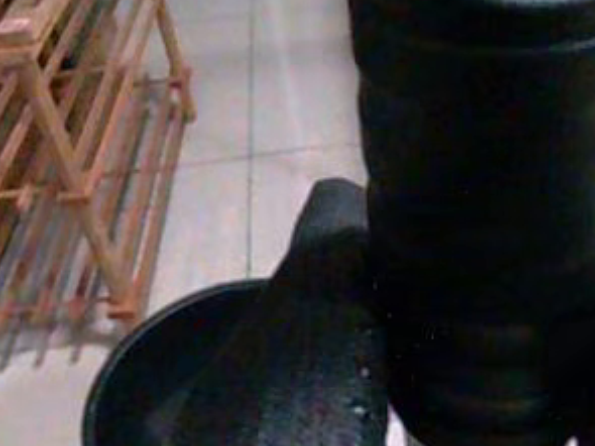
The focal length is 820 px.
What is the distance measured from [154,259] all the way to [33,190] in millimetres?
300

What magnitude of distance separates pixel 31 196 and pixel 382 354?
0.932m

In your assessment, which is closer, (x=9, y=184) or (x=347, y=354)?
(x=347, y=354)

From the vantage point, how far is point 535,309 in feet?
0.221

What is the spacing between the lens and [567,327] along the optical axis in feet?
0.229

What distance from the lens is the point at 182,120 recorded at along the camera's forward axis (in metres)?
1.459

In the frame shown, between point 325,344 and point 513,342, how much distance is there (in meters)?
0.016

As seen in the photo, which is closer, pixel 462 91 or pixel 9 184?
pixel 462 91

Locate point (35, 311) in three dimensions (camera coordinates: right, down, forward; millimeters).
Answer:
(-333, 111, 1127)

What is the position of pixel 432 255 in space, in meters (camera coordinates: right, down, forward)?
(0.011, 0.003, 0.067)

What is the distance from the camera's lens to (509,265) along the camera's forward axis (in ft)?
0.212

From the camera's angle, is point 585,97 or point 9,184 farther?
point 9,184

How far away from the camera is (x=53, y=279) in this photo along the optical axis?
3.843 ft

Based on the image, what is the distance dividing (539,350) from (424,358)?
1.1 centimetres

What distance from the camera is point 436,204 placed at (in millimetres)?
64

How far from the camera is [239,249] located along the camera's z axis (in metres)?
1.197

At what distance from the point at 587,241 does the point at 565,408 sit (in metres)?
0.021

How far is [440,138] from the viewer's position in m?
0.060

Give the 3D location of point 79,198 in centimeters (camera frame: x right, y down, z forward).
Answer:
(-22.1, -2.7, 88.1)

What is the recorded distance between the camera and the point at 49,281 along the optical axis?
1169mm

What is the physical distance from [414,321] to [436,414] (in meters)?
0.012
